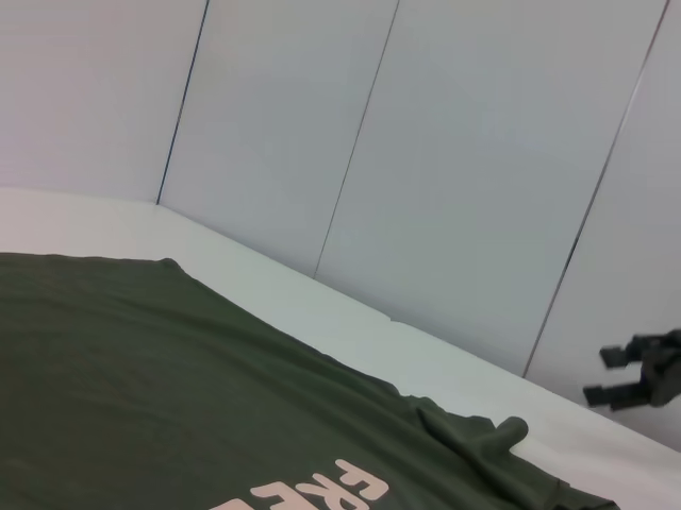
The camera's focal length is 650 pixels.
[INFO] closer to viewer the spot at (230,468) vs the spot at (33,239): The spot at (230,468)
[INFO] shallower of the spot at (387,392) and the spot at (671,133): The spot at (387,392)
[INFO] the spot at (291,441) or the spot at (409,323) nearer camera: The spot at (291,441)
